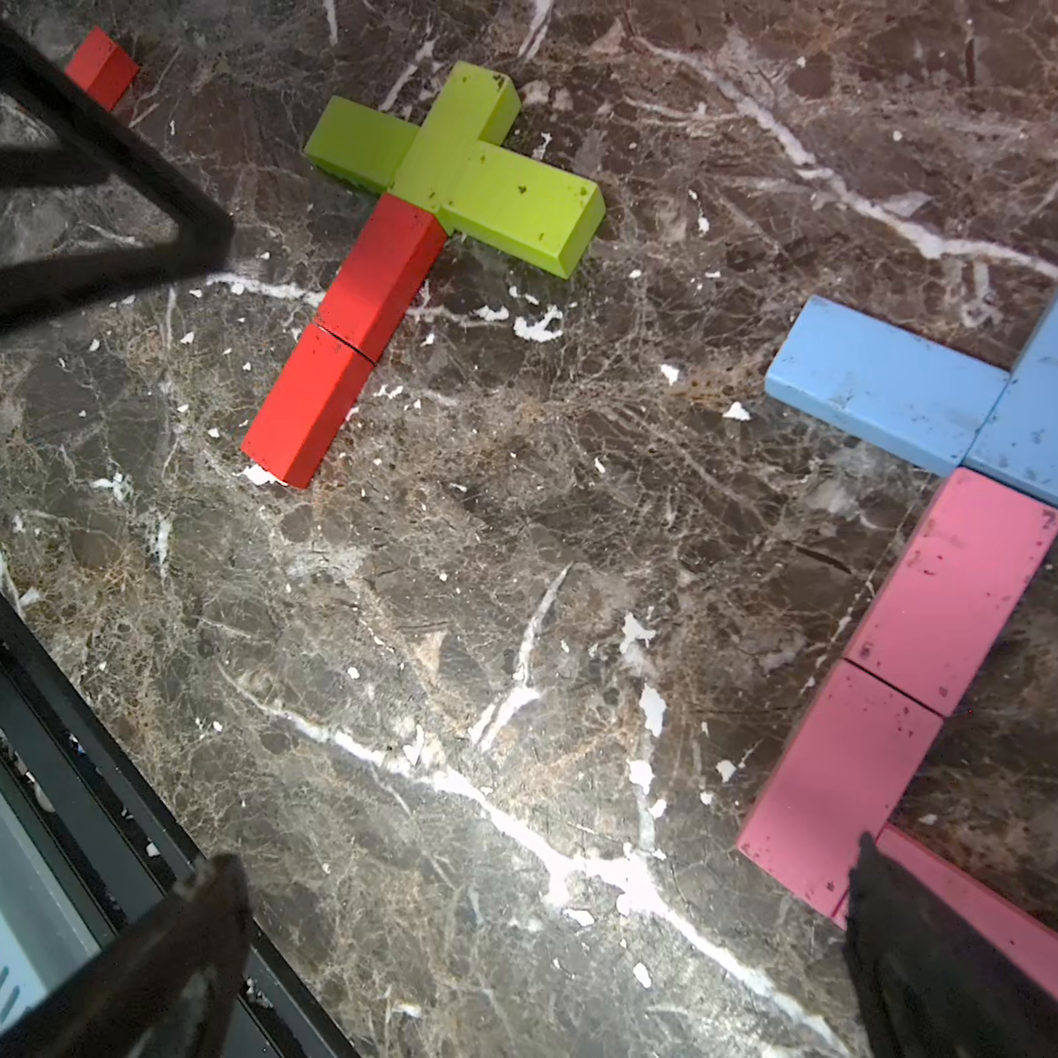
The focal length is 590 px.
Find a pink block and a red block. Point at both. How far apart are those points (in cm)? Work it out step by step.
Pink block: at (983, 538), depth ≈ 16.5 cm
Red block: at (318, 387), depth ≈ 25.1 cm
Gap in the image plane ≈ 22.5 cm
Depth gap = 25.1 − 16.5 = 8.6 cm
Distance = √(gap in the image plane² + depth gap²) = √(22.5² + 8.6²) = 24.1 cm
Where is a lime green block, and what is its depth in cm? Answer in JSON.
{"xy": [518, 204], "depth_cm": 23.2}
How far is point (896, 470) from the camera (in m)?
0.187
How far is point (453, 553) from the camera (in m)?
0.234
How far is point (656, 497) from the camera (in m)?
0.211
